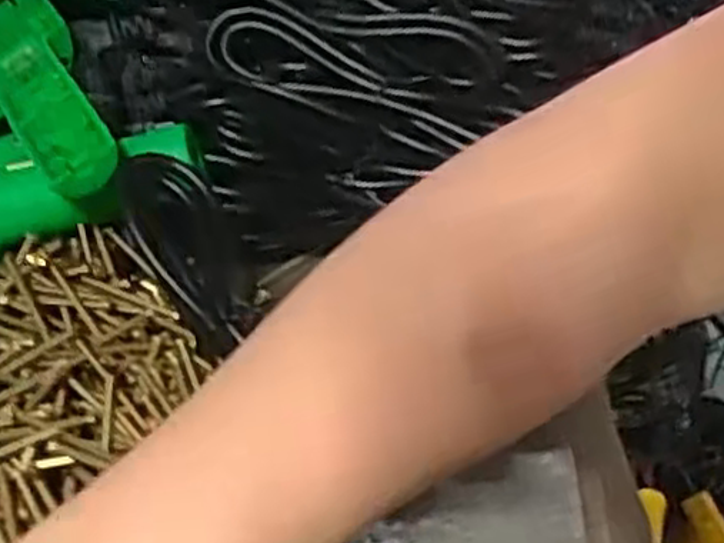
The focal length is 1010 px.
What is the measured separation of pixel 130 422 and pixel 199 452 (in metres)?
0.135

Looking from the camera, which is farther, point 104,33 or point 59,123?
point 104,33

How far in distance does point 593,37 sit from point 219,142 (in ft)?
0.617

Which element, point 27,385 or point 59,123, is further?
point 59,123

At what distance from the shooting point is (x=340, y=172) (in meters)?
0.468

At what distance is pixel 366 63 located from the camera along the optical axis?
47.5cm

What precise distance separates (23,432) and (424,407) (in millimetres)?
159

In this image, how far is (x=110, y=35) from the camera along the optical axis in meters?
0.502

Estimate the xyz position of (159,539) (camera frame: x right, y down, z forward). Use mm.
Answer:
(-46, 60, 226)

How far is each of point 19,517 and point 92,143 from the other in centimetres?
15.5

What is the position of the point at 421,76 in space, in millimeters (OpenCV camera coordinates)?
(28, -93, 480)

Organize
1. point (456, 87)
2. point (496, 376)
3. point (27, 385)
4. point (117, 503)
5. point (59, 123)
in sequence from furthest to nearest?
point (456, 87), point (59, 123), point (27, 385), point (496, 376), point (117, 503)

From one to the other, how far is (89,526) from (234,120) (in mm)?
251

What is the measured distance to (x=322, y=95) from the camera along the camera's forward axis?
18.42 inches

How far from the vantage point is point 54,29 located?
0.465 meters

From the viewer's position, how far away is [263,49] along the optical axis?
0.480 m

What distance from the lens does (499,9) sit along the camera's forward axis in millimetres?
487

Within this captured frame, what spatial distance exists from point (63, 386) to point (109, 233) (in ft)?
0.332

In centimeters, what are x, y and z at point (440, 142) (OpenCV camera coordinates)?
(3.6, -6.1, 47.7)

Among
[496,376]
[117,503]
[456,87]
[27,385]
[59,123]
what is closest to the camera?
[117,503]

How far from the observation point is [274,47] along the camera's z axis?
1.573 feet

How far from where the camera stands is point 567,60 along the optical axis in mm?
491
